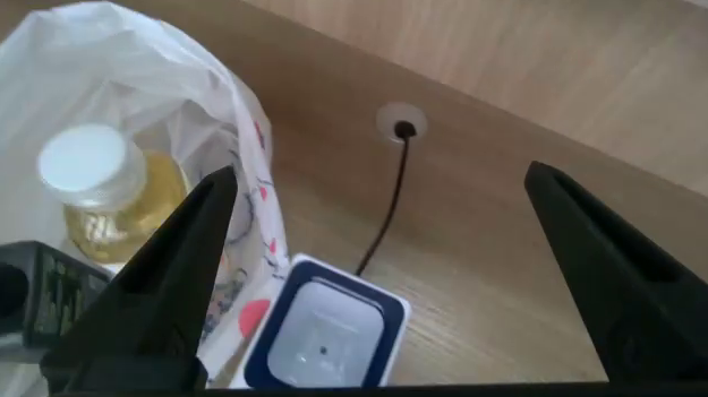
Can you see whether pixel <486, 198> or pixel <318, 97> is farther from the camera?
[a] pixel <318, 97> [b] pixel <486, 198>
[a] pixel <318, 97>
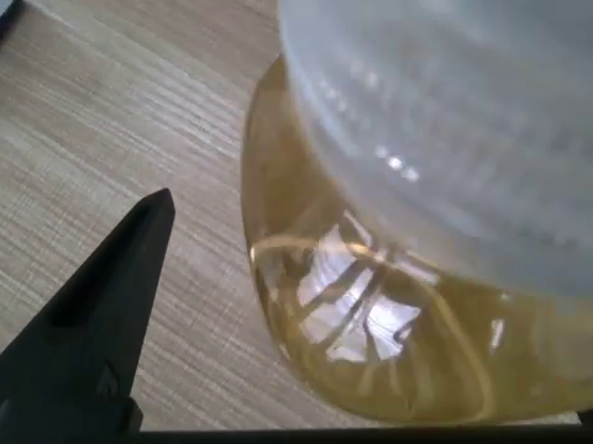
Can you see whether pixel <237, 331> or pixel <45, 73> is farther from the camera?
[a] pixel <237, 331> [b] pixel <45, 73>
[b] pixel <45, 73>
